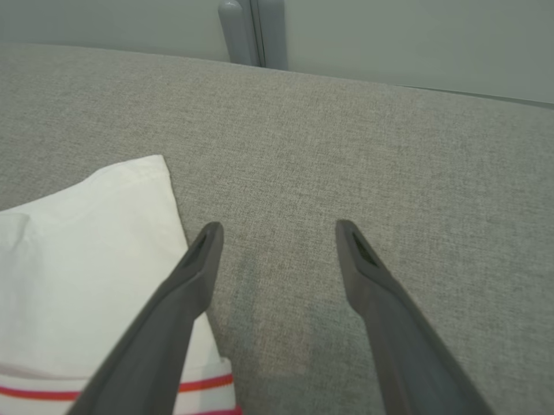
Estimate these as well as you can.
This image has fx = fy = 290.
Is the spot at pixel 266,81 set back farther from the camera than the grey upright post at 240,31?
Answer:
no
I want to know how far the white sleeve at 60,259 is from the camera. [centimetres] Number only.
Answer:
14.3
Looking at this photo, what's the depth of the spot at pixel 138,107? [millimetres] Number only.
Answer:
187
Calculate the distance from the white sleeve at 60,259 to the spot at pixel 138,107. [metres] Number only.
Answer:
0.106
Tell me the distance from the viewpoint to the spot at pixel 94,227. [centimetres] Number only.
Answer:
15.0
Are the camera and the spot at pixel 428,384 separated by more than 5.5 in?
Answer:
no
